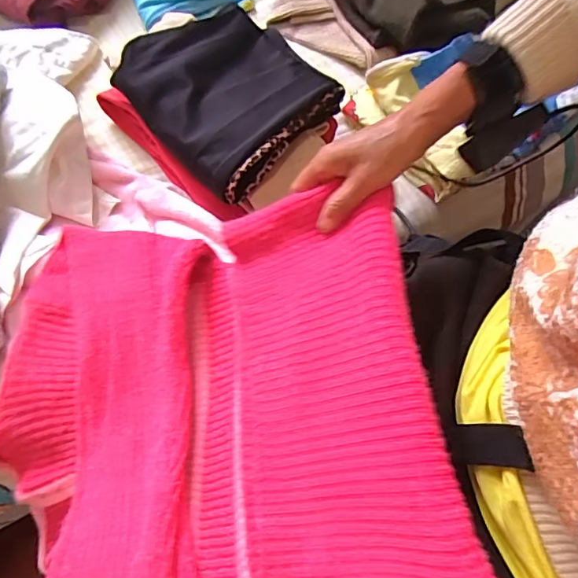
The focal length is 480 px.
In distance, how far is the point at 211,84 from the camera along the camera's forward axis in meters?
0.554

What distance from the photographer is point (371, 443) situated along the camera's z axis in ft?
1.088

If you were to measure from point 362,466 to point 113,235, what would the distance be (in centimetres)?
31.7

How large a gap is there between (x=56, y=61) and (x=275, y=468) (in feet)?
1.870

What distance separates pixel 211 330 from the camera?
1.441 feet

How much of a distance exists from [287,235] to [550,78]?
236mm

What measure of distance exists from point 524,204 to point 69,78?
0.609 metres

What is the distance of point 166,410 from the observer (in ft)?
1.275

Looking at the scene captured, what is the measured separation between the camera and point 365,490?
325 mm

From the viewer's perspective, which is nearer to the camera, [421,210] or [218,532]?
[218,532]

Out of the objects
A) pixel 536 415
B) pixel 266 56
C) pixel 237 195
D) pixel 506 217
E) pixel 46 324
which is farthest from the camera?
pixel 506 217

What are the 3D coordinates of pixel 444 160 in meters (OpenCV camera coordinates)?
(0.171, -0.142, 0.542)

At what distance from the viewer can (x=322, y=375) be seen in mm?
367

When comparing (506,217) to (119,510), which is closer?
(119,510)

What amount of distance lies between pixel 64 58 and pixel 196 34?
19.1cm

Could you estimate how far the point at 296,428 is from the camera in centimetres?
36.0

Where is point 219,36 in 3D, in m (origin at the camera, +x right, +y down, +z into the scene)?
(-0.085, -0.299, 0.567)

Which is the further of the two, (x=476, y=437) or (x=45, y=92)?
(x=45, y=92)

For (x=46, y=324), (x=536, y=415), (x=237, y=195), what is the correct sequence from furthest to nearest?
1. (x=237, y=195)
2. (x=46, y=324)
3. (x=536, y=415)

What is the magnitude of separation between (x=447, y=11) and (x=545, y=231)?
0.402 m

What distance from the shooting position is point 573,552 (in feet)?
1.093

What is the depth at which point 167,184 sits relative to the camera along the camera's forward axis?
1.880 feet

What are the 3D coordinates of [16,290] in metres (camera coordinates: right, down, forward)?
(-0.280, 0.002, 0.474)
